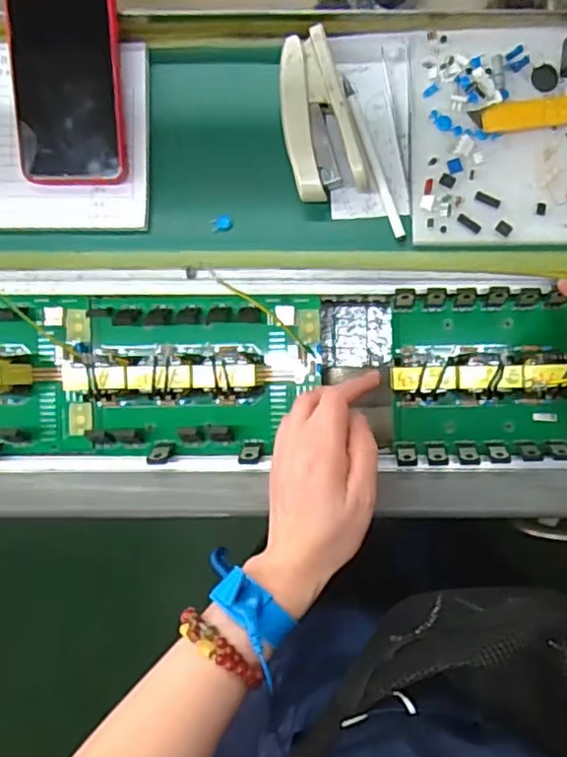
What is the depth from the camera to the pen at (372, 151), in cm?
47.7
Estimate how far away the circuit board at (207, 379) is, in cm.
47.3
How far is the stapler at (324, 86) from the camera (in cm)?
46.8
